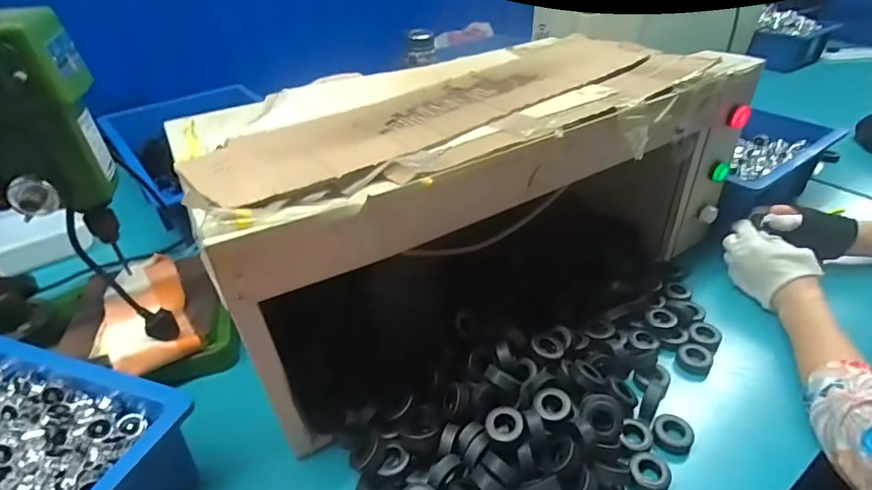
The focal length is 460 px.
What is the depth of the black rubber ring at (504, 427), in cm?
43.8
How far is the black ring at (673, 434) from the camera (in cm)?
45.6
